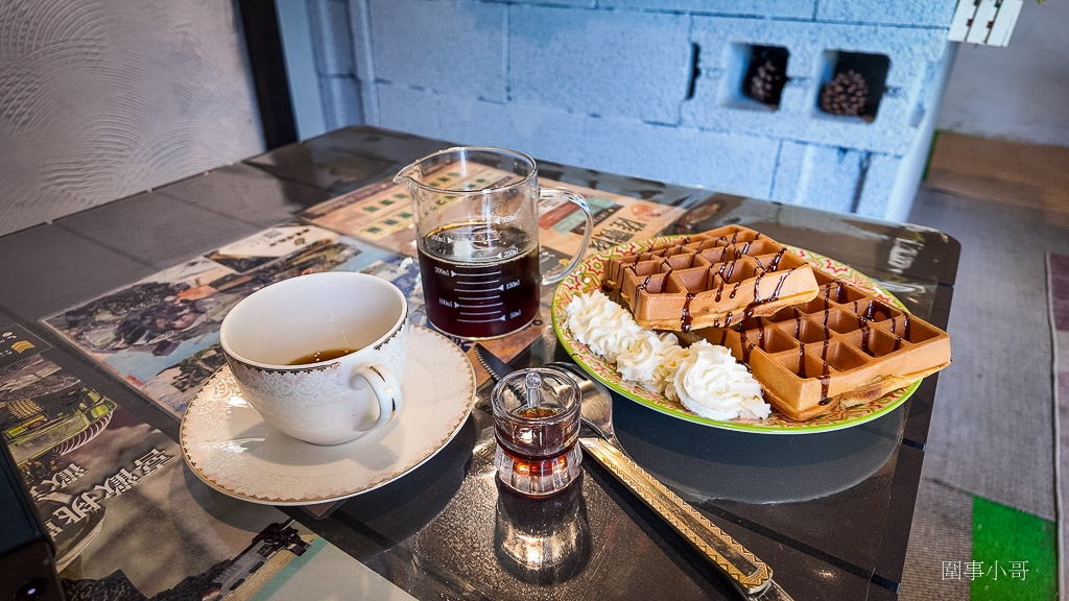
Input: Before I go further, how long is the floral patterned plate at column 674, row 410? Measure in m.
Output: 0.208
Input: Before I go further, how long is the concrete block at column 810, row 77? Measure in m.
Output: 0.370
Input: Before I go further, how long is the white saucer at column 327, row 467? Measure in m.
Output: 0.146
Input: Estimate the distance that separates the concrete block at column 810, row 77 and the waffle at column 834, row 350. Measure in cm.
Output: 91.1
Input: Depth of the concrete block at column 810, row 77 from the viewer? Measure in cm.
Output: 121.6
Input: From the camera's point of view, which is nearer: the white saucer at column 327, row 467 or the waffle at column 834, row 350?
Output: white saucer
